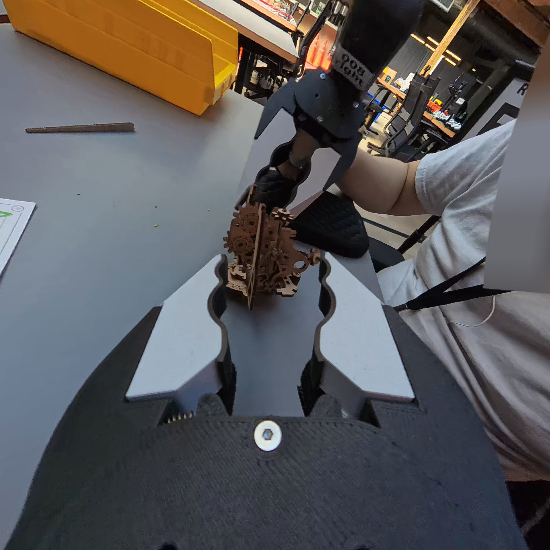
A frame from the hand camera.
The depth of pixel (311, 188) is 22.0 cm.
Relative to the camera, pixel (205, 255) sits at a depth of 22.1 cm.
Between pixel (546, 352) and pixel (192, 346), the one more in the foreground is pixel (192, 346).
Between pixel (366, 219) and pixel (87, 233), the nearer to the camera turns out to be pixel (87, 233).
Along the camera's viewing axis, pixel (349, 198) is 41.9 cm out.
